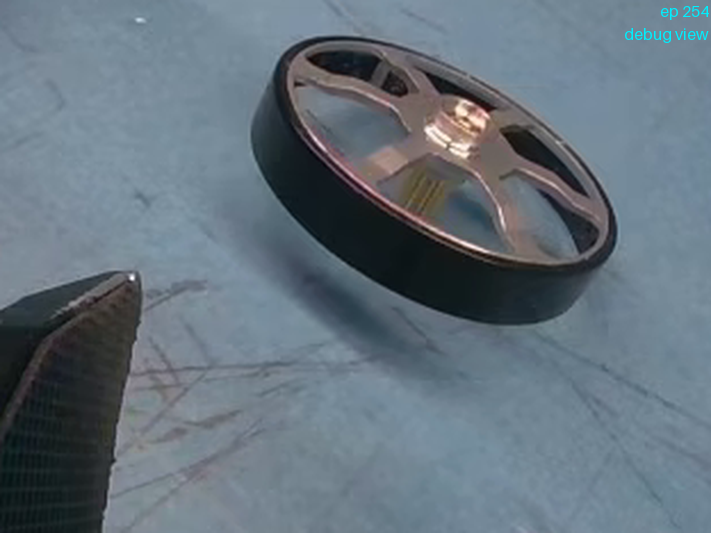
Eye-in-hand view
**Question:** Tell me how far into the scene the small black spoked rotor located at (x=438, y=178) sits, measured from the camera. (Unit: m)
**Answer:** Estimated at 0.184 meters.

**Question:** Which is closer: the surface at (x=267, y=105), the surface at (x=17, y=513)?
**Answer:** The nearer one is the surface at (x=17, y=513).

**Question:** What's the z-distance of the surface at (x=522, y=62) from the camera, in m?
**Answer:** About 0.269 meters from the camera.

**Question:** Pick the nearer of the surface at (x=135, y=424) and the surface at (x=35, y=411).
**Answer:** The surface at (x=35, y=411) is nearer the lens.

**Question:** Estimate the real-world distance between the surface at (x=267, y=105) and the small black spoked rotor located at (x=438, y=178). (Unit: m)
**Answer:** ~0.038 meters

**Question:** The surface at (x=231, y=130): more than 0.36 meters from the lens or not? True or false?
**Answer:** False.

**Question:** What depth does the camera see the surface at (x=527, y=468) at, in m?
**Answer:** The depth is 0.187 meters.

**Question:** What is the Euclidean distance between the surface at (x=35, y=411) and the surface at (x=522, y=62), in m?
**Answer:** About 0.221 meters apart.

